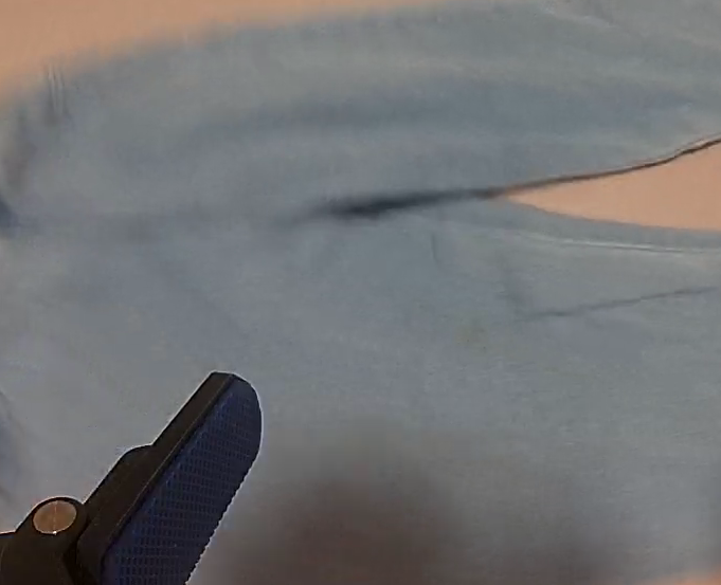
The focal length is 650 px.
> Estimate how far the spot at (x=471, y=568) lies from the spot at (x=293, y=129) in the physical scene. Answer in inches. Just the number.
9.3
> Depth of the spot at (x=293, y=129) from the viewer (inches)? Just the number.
13.9
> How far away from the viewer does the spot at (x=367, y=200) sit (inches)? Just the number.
13.0
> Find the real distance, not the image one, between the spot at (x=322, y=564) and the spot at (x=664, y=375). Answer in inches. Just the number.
7.0
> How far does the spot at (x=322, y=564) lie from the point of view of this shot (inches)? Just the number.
10.0
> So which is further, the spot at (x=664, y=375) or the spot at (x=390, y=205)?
spot at (x=390, y=205)
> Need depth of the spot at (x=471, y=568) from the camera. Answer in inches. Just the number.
10.0
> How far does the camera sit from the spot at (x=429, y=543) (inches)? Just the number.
10.2
